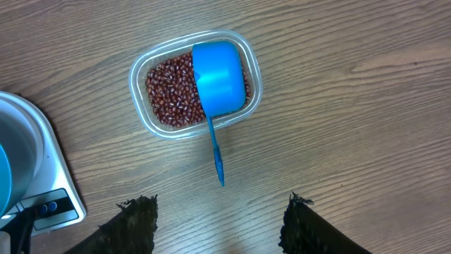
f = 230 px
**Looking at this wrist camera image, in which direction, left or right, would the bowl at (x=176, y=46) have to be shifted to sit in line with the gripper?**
right

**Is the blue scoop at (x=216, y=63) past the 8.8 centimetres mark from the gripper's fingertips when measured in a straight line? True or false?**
True

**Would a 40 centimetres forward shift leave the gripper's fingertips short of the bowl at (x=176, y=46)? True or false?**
False

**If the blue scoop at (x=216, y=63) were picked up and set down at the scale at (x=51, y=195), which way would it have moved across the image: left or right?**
left

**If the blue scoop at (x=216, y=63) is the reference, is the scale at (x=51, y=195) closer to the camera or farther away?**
farther

